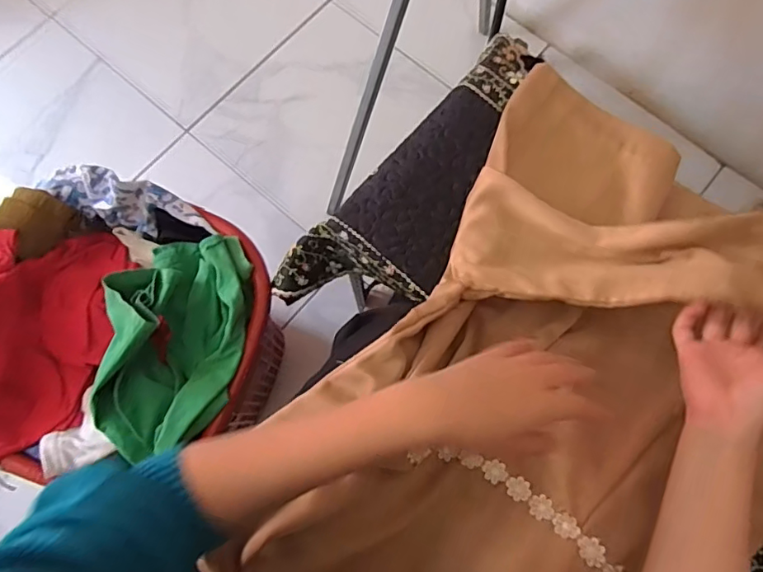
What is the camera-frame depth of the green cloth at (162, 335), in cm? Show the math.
Opposite edges: (183, 241), (160, 454)
Real span parallel to the image plane ≈ 27.6 cm
Apparent span = √((183 - 160)² + (454 - 241)²) = 214 px
Focal length ≈ 530 px
Distance from the camera = focal length · real span / apparent span = 530 · 27.6 / 214 = 68.4 cm
